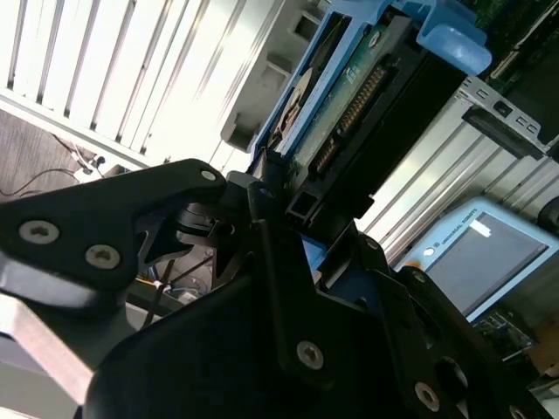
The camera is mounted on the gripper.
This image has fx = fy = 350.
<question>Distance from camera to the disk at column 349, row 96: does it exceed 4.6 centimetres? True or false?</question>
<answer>True</answer>
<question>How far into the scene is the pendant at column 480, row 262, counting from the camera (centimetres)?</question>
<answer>62.0</answer>
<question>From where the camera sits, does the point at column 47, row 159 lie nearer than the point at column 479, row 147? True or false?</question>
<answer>False</answer>
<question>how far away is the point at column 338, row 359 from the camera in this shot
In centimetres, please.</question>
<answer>6.8</answer>
